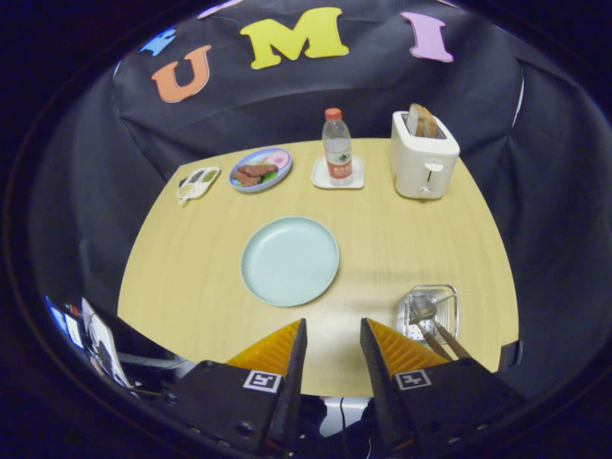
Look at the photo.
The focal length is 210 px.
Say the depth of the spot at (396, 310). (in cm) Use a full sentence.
From where the picture was taken, the spot at (396, 310) is about 31.6 centimeters away.
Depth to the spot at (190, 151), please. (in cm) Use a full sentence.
Measured from the camera, the spot at (190, 151) is 84.7 centimeters away.
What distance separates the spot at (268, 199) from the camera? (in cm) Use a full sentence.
Measured from the camera, the spot at (268, 199) is 55.8 centimeters away.
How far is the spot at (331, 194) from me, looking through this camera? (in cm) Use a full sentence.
The spot at (331, 194) sits 51.9 centimeters from the camera.
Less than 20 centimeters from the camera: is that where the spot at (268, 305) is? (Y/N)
N.
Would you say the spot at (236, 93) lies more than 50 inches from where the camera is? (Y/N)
N.
